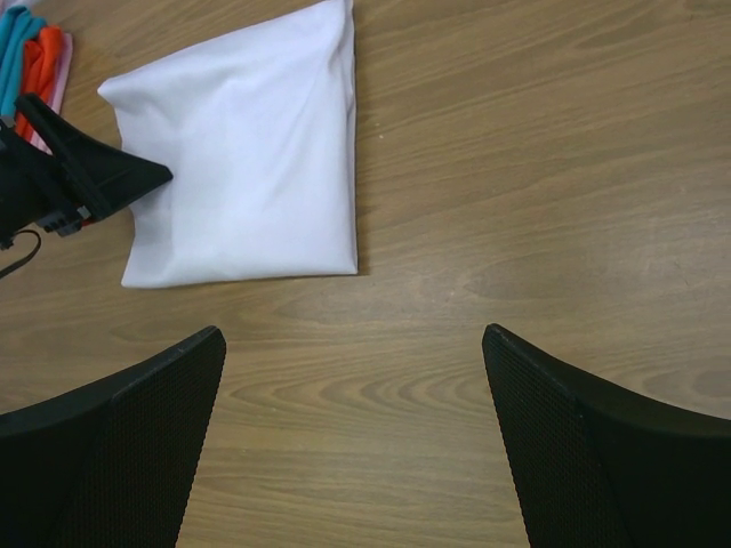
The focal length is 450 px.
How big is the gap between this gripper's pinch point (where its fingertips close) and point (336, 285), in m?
0.198

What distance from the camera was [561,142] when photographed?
11.03 inches

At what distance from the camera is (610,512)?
71mm

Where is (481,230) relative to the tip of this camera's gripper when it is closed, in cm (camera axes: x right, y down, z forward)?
(8.1, -5.0, 14.9)

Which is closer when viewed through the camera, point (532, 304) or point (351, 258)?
point (532, 304)

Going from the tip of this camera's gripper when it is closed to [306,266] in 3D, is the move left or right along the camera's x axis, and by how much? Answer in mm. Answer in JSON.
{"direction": "left", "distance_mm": 41}

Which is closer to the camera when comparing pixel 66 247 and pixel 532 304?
pixel 532 304

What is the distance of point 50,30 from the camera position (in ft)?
1.692

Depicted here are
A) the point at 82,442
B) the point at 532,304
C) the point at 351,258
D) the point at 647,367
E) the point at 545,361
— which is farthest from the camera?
the point at 351,258

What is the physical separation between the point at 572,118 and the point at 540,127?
19 millimetres

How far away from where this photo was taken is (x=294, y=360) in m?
0.357

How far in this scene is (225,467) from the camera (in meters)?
0.379

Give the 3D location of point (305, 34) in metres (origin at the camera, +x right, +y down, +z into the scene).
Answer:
(-0.051, -0.195, 0.360)

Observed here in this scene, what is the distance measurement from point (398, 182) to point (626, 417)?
0.897ft

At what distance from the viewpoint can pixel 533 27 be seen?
0.965ft

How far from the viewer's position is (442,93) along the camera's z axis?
0.320 meters

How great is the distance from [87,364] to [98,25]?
39.8 cm

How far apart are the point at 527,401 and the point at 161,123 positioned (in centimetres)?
41.8

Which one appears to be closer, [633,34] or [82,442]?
[82,442]

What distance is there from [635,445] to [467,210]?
0.252 metres

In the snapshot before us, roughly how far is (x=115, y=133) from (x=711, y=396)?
0.573 metres

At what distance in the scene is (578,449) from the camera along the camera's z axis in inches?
3.17

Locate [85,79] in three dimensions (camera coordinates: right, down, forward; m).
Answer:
(-0.340, -0.236, 0.530)

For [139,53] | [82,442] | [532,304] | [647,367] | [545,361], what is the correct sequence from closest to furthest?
[82,442] < [545,361] < [647,367] < [532,304] < [139,53]

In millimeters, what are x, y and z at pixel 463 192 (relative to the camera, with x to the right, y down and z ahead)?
(65, -57, 306)

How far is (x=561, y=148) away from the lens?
28.0 centimetres

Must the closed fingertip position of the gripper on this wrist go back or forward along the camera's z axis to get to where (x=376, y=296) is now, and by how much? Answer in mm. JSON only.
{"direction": "forward", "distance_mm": 180}
